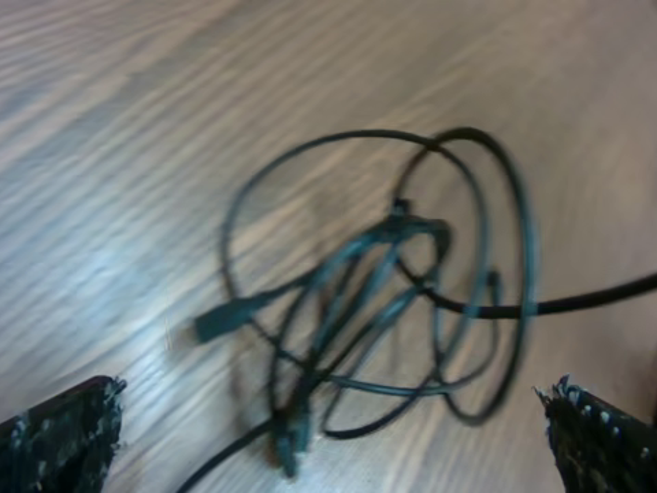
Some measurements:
The estimated depth of the spot at (348,62) from the camera is 327 millimeters.
The estimated depth of the spot at (260,362) from the camera is 245 millimeters.
The estimated depth of the spot at (429,430) from the camera is 283 millimeters.
The estimated depth of the spot at (557,55) from the camera is 467 millimeters.
The estimated depth of the spot at (542,201) from the camera is 394 millimeters.
